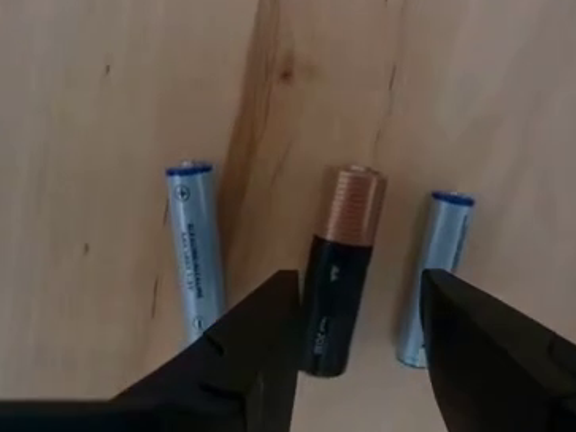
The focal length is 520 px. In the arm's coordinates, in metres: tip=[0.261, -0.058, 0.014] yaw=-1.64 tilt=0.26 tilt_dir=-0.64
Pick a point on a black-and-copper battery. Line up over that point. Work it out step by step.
Black-and-copper battery: pixel (338, 281)
Spot straight below the gripper: (349, 285)
Gap right in the image ~ -0.003 m
Gap up in the image ~ 0.001 m
Image right, in the arm's axes = (cos(yaw), sin(yaw)) = (cos(-1.64), sin(-1.64)) = (-0.069, -0.998)
Image up, in the arm's axes = (-sin(yaw), cos(yaw)) = (0.998, -0.069)
Move = gap right * image right + gap up * image up = -0.003 * (-0.069, -0.998) + 0.001 * (0.998, -0.069) = (0.001, 0.003) m
Target = tip + move = (0.261, -0.058) + (0.001, 0.003) = (0.262, -0.055) m
Length of the move = sqrt(0.001**2 + 0.003**2) = 0.003 m
Lined up already (within 0.02 m)? 0.003 < 0.02, so yes
